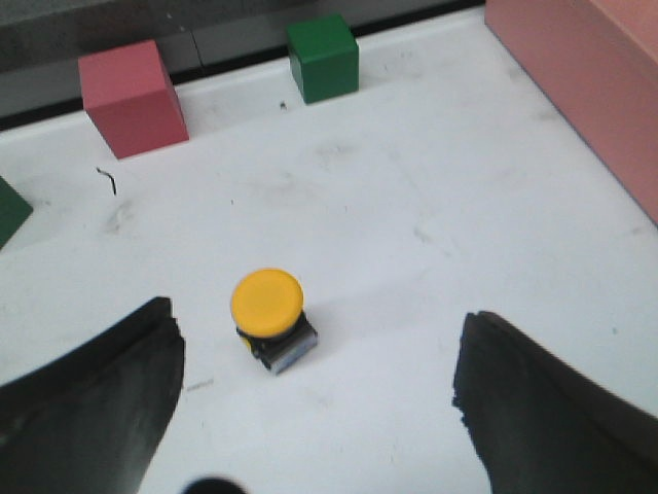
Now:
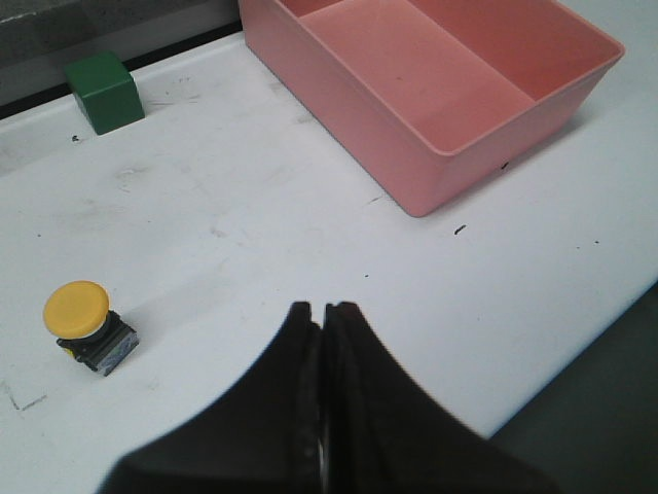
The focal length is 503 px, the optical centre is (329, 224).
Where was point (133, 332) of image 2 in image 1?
[314, 335]
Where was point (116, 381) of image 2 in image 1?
[287, 384]
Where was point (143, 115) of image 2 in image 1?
[356, 89]
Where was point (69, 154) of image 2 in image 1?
[274, 121]
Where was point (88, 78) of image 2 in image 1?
[312, 40]
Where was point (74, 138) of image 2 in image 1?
[282, 105]
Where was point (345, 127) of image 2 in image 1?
[611, 130]
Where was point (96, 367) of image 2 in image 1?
[270, 366]
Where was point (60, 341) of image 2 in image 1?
[241, 331]
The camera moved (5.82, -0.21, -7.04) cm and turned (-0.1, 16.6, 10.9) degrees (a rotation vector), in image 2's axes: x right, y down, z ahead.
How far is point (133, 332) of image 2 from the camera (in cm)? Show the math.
Match in image 1: (314, 335)
Lens distortion: small
Corrected for the turn = (314, 335) rotated by (0.1, -16.6, -10.9) degrees = (186, 354)
Disparity in x = 186 - 133 = 53 px
Pixels from centre = 186 - 329 = -143 px
Depth = (focal length * move right - pixels from centre * move ahead) / disparity = (503 * 5.82 - (-143) * (-7.04)) / 53 = (2927.46 - 1006.72) / 53 = 1920.74 / 53 = 36.2 cm
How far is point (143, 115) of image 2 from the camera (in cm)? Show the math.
Match in image 1: (356, 89)
Lens distortion: small
Corrected for the turn = (356, 89) rotated by (0.1, -16.6, -10.9) degrees = (181, 95)
Disparity in x = 181 - 143 = 38 px
Pixels from centre = 181 - 329 = -148 px
Depth = (focal length * move right - pixels from centre * move ahead) / disparity = (503 * 5.82 - (-148) * (-7.04)) / 38 = (2927.46 - 1041.92) / 38 = 1885.54 / 38 = 49.6 cm
